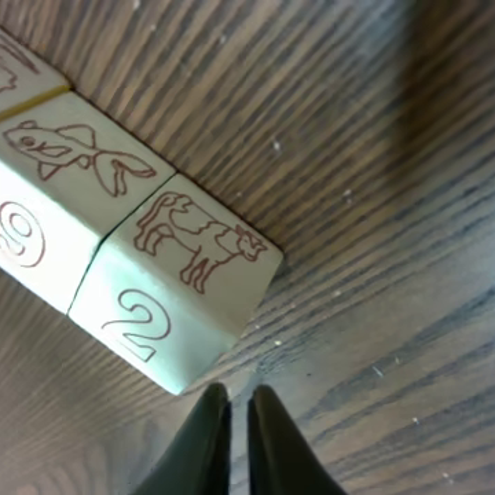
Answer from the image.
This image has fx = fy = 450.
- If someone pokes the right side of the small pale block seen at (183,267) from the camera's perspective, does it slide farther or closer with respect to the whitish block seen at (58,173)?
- closer
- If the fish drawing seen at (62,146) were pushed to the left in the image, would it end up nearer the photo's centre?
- no
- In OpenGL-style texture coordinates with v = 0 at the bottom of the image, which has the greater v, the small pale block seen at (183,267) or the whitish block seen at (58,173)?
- the whitish block
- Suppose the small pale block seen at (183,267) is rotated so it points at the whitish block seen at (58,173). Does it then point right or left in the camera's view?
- left
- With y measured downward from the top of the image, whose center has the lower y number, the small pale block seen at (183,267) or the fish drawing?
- the fish drawing
